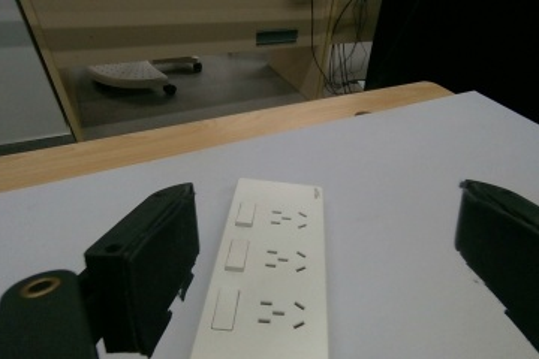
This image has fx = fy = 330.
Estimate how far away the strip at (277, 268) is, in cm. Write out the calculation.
Physical size ~ 8.4 cm
Edge pixels: (214, 268), (325, 268)
Size in the image = 325 - 214 = 111 px
Depth = focal length * physical size / size in the image = 330 * 8.4 / 111 = 25.0 cm
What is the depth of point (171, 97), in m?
1.69
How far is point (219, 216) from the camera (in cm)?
31.5
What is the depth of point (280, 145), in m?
0.41
